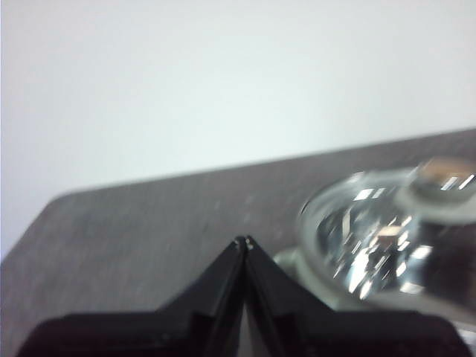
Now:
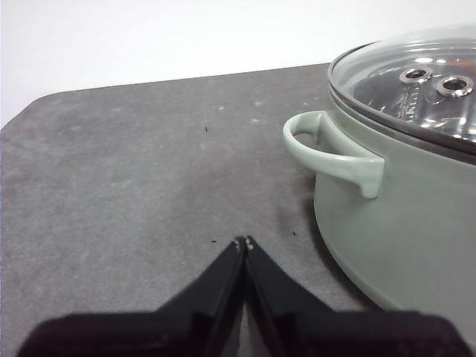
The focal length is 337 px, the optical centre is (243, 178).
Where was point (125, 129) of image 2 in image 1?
[134, 231]
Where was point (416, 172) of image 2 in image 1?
hidden
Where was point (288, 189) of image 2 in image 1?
hidden
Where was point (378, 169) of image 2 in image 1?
hidden
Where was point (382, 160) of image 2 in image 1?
hidden
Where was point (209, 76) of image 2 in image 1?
[205, 171]
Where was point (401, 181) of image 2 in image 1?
hidden
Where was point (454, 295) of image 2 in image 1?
out of view
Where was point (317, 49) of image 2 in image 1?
[298, 145]
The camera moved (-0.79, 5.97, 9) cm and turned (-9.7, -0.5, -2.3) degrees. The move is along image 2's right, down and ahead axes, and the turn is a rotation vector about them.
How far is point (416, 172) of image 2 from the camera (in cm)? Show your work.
In image 1: hidden, so can't triangulate
Depth by eye ≈ 16.3 cm
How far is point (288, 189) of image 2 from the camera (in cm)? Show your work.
In image 1: hidden, so can't triangulate
Depth by eye ≈ 36.8 cm
